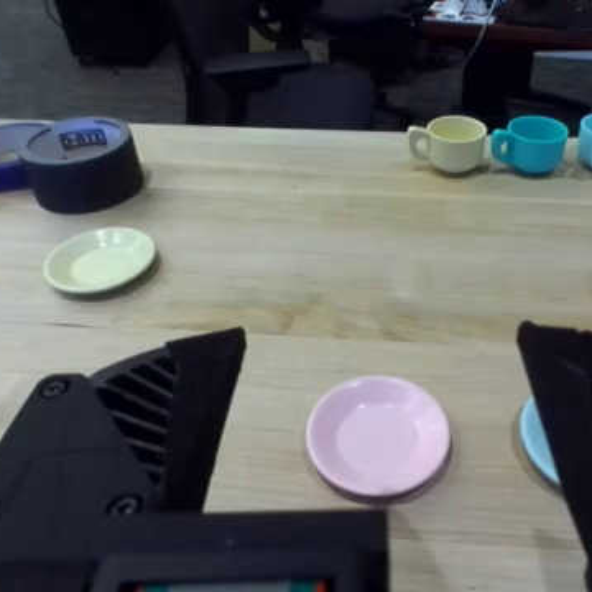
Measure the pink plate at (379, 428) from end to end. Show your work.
Real span ≈ 7.8 cm
Opposite edges: (306, 436), (449, 436)
Apparent span = 449 − 306 = 143 px
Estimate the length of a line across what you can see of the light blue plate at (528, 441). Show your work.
Real span ≈ 4.3 cm
Opposite edges: (524, 406), (546, 478)
Apparent span = √((546 − 524)² + (478 − 406)²) = 75 px
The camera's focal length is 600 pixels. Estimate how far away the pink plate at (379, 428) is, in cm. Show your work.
Distance from the camera = focal length × real span / apparent span = 600 × 7.8 / 143 = 32.7 cm
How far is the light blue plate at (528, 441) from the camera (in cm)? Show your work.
Distance from the camera = focal length × real span / apparent span = 600 × 4.3 / 75 = 34.4 cm
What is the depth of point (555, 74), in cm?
289.4
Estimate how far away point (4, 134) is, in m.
0.595
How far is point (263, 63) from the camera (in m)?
1.329
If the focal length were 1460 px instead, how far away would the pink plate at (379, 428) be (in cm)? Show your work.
Distance from the camera = focal length × real span / apparent span = 1460 × 7.8 / 143 = 79.6 cm
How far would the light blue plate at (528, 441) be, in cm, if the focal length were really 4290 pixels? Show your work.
Distance from the camera = focal length × real span / apparent span = 4290 × 4.3 / 75 = 246.0 cm
